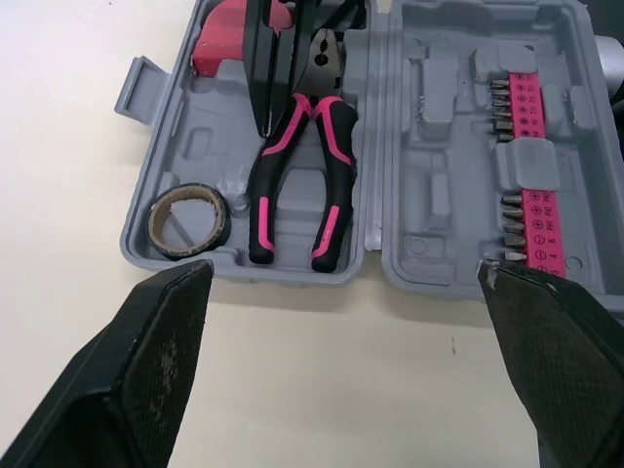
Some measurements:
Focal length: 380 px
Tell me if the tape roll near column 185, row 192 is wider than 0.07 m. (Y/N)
N
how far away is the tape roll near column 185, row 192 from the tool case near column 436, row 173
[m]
around 0.133 m
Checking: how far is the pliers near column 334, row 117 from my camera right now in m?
around 0.210 m
